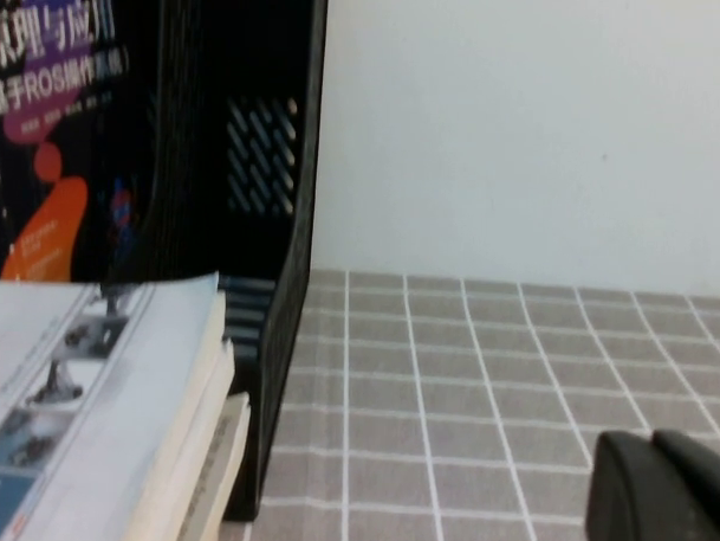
Input: Which object has the greater depth, the spot at pixel (378, 180) or the spot at pixel (159, 115)?
Output: The spot at pixel (378, 180).
Input: From where this photo was taken, how far away is the spot at pixel (368, 145) in cm?
Output: 55.9 centimeters.
Input: For this photo, is the spot at pixel (631, 92) or the spot at pixel (62, 95) closer to the camera?
Output: The spot at pixel (62, 95).
Input: For this image, determine the depth of the spot at pixel (617, 18). Answer in cm.
Output: 52.0 centimeters.
Input: Depth estimate for the spot at pixel (514, 316), please. Answer in cm.
Output: 56.7 centimeters.
